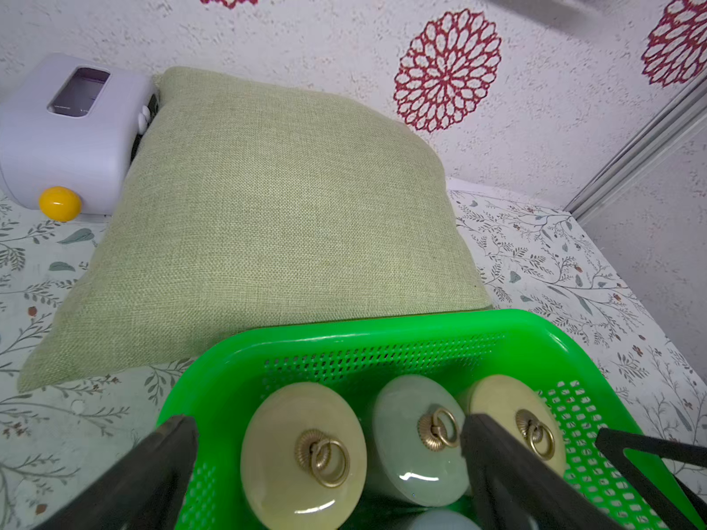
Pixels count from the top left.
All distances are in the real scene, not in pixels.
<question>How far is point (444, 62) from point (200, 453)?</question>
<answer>around 544 mm</answer>
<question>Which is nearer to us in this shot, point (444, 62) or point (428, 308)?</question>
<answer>point (428, 308)</answer>
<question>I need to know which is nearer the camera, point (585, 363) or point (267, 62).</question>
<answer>point (585, 363)</answer>
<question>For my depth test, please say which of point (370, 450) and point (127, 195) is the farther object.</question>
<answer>point (127, 195)</answer>
